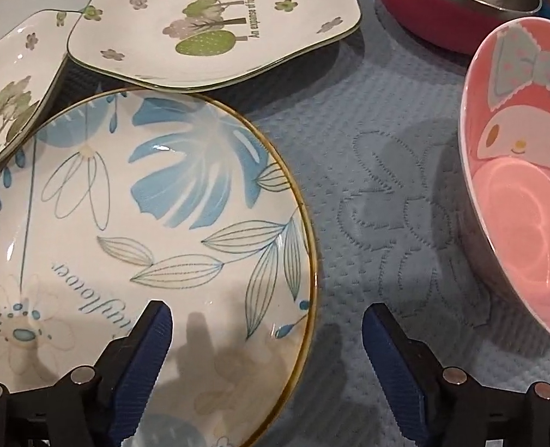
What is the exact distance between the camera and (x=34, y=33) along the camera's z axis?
20.5cm

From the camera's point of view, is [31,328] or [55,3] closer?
[31,328]

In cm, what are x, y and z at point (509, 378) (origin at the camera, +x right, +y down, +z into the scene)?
(11.8, 7.7, 12.5)

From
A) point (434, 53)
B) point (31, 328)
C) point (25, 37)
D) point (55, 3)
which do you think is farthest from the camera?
point (55, 3)

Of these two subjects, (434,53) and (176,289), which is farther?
(434,53)

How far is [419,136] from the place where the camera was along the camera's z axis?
167mm

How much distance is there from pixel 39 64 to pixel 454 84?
1.028 ft

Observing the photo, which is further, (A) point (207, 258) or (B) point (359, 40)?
(B) point (359, 40)

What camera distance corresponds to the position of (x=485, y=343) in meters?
0.13

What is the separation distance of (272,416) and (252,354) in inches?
1.18

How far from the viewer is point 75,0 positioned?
0.844ft

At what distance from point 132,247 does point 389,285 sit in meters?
0.12

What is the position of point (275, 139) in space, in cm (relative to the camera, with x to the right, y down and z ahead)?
(0.0, -4.3, 17.0)

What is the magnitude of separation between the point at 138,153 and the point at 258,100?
0.07 m

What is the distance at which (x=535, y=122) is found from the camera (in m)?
0.13

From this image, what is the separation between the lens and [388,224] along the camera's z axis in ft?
0.51

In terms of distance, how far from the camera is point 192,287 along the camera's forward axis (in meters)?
0.14

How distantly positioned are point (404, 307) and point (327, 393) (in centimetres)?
5.2

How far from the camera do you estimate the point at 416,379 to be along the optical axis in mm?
71

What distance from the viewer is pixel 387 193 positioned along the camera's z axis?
159 millimetres

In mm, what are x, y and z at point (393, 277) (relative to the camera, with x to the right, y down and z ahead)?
(55, 25, 146)

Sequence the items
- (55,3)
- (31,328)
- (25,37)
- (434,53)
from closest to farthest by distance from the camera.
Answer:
(31,328), (434,53), (25,37), (55,3)

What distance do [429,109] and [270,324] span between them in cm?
14.6
